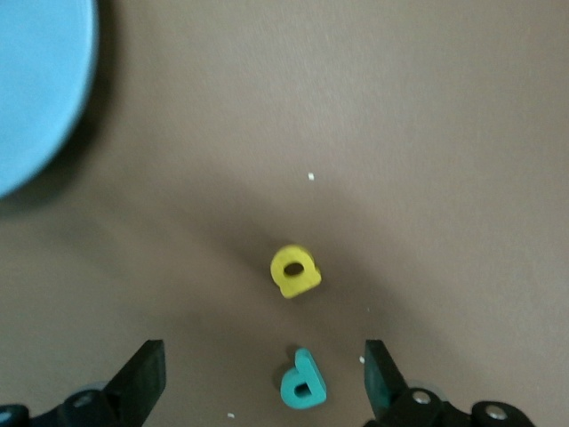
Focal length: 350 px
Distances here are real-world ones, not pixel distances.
Operator: Kindly provide the distance between point x=221, y=255 and point x=357, y=310.
Robot: 8.4 centimetres
Operator: What is the depth value of point x=244, y=260?
Robot: 19.5 centimetres
Operator: Judge whether point x=521, y=269 lies more than 40 centimetres away from the camera.
Robot: no
Operator: Along the viewing direction, how far away is point x=221, y=255?
Robot: 19.6 centimetres
